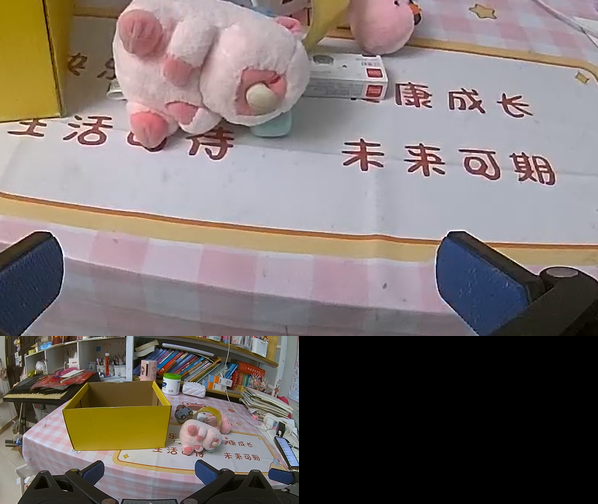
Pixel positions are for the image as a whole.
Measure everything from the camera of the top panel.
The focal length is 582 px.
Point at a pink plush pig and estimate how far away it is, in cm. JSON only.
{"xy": [213, 65], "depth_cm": 29.6}
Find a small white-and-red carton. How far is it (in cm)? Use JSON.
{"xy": [344, 80], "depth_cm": 36.6}
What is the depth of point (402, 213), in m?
0.297
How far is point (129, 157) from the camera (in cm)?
32.1
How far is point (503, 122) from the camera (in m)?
0.363
